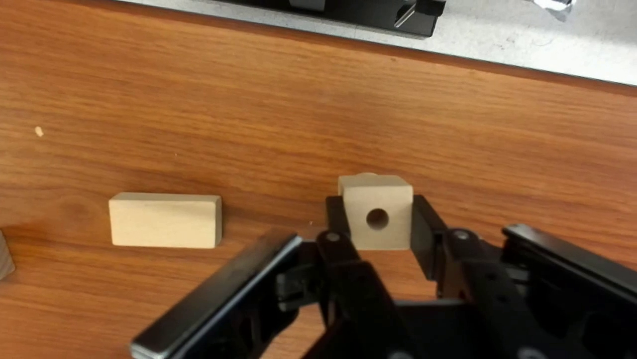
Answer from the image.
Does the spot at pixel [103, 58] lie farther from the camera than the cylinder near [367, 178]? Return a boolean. true
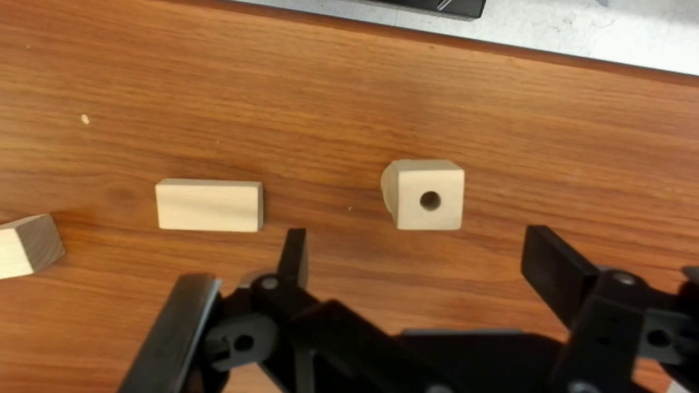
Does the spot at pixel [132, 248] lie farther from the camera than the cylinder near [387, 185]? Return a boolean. true
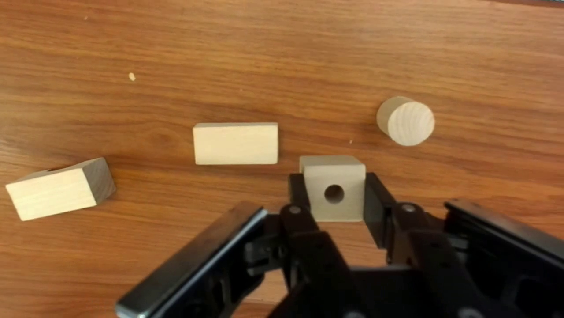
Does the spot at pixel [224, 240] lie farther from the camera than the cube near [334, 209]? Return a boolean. false
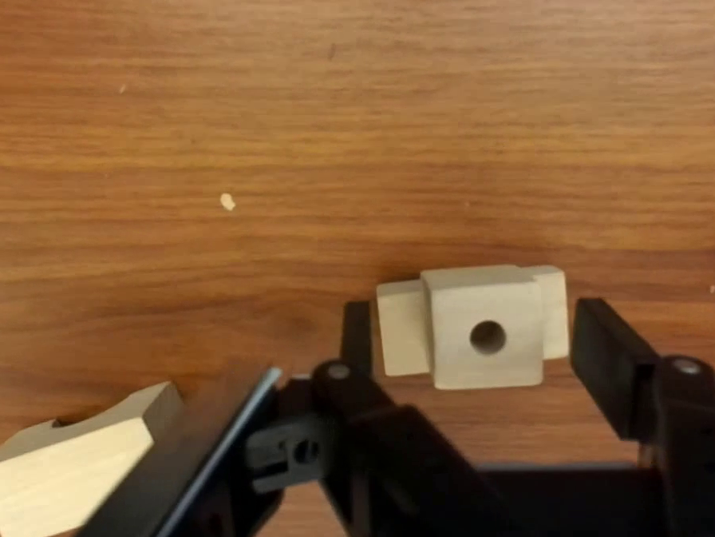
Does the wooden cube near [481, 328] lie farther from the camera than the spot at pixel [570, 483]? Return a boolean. true
